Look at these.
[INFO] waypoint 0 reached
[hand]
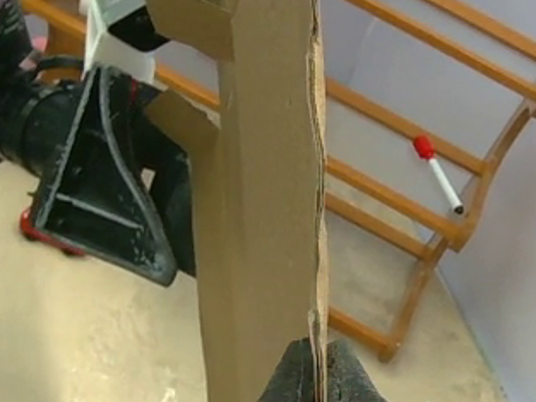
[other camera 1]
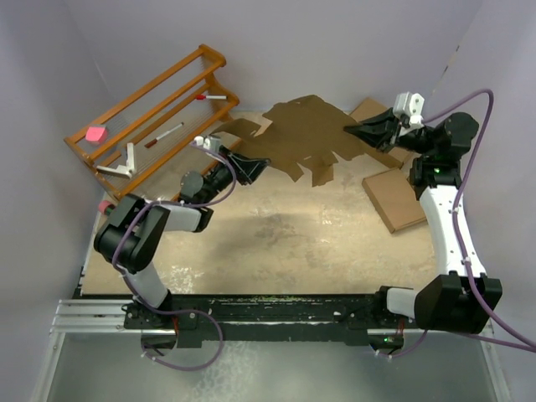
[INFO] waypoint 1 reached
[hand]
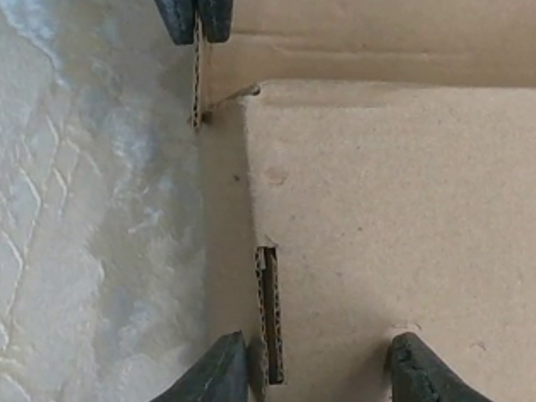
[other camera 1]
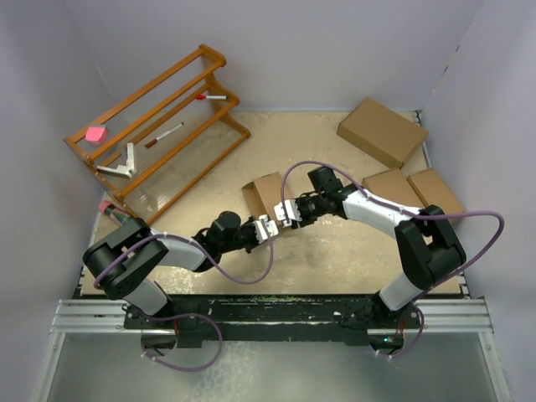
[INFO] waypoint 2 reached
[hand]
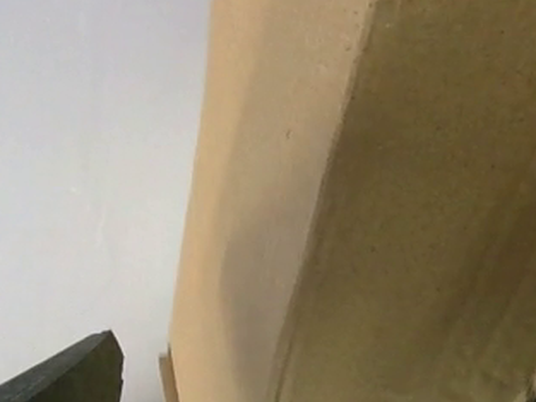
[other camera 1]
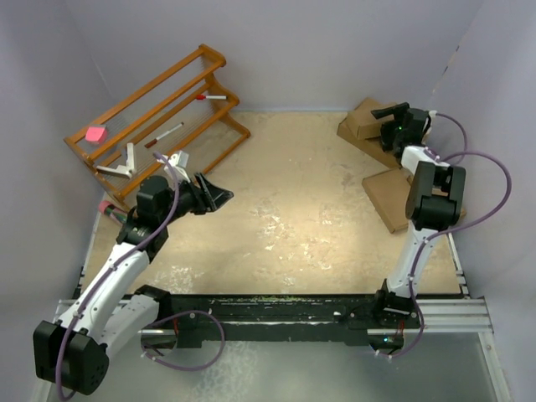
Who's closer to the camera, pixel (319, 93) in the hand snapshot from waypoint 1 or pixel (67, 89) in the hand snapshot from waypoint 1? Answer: Pixel (319, 93) in the hand snapshot from waypoint 1
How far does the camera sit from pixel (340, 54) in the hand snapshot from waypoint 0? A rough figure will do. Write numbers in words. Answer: One hundred four centimetres
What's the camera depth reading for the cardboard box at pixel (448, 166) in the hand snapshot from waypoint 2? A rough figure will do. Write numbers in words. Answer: Ten centimetres
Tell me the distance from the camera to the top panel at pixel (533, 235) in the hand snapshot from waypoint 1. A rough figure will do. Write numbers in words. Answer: Fifteen centimetres
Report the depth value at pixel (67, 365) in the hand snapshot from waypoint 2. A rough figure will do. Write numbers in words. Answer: Thirteen centimetres
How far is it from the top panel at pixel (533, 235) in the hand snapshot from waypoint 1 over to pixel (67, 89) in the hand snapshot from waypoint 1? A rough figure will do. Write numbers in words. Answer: Twelve centimetres
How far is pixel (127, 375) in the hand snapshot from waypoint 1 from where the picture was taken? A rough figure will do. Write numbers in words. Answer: Eighteen centimetres
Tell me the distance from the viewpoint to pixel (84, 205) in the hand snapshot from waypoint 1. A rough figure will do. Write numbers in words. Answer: Eighteen centimetres
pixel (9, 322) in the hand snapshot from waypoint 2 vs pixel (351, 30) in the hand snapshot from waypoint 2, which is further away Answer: Pixel (9, 322) in the hand snapshot from waypoint 2
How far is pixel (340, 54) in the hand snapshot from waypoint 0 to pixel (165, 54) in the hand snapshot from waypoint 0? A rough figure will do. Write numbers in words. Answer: Forty-one centimetres
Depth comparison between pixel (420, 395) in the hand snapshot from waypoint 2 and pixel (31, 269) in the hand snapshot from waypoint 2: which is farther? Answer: Pixel (31, 269) in the hand snapshot from waypoint 2
